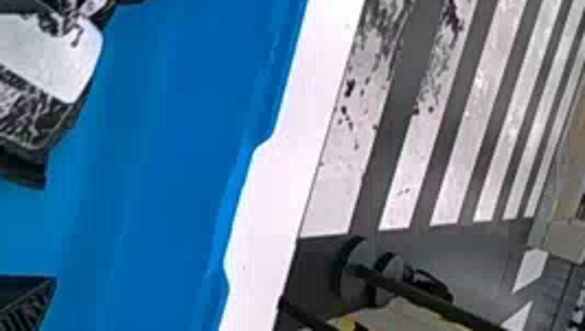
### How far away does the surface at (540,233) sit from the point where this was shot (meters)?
~6.26 m

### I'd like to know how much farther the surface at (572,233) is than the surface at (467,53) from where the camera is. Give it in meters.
~3.28 m

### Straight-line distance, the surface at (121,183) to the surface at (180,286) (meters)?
~0.07 m

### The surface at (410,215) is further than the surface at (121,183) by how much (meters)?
~2.59 m

